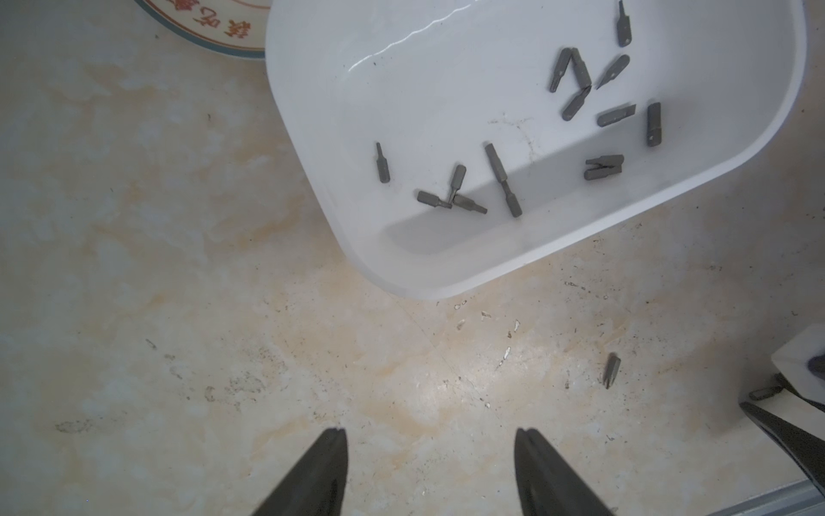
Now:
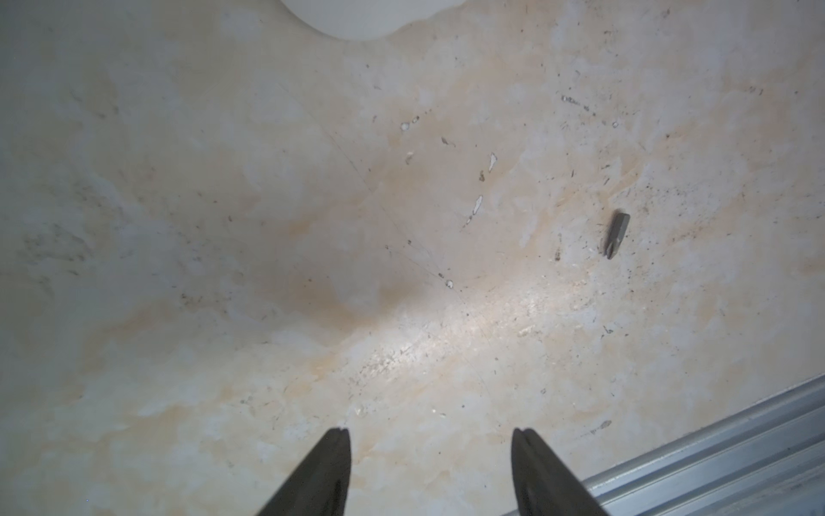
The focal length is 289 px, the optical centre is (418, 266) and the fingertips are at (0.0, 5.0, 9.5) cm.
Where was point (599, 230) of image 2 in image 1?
[598, 367]
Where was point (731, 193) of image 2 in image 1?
[704, 338]
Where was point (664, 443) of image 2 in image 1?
out of view
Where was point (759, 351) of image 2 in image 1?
[745, 457]
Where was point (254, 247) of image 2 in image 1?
[359, 383]
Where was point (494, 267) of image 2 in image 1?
[519, 393]
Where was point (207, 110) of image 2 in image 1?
[336, 304]
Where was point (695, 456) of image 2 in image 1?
out of view
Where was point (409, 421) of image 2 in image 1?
[459, 500]
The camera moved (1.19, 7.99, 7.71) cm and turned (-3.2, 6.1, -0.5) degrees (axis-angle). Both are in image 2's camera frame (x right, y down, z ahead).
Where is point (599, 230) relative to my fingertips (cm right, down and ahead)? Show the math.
Same point in image 1: (598, 367)
Lens distortion: small, but non-square pixels can throw off triangulation
Depth ~ 16.2 cm
Right of the camera = (x - centre x) * depth / focal length = (599 - 418) * 16.2 / 289 = 10.1 cm
Down from the camera = (y - centre y) * depth / focal length = (230 - 266) * 16.2 / 289 = -2.0 cm
From the fingertips = (right, down, depth) - fingertips = (10.1, -2.0, 16.2) - (0.0, 5.0, 9.5) = (10.1, -7.0, 6.7) cm
Between the fingers? no
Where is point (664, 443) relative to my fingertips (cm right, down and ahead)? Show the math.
Same point in image 1: out of view, so can't triangulate
Depth ~ 19.8 cm
Right of the camera ~ 16.9 cm
Down from the camera ~ 11.4 cm
From the fingertips = (right, down, depth) - fingertips = (16.9, 11.4, 19.8) - (0.0, 5.0, 9.5) = (16.9, 6.4, 10.3) cm
Between the fingers? no
